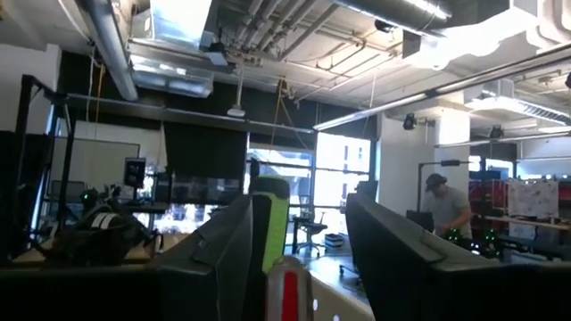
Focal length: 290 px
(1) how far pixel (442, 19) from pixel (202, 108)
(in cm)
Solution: About 320.0 cm apart.
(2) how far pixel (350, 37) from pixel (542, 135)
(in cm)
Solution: About 332.2 cm apart.
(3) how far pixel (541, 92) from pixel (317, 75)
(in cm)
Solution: About 278.1 cm apart.
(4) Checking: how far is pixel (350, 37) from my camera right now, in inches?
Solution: Depth: 122.2 in.
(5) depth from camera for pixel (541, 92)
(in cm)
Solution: It's roughly 356.3 cm from the lens.
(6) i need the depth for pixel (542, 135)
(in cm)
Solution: Pixel (542, 135) sits about 413.2 cm away.
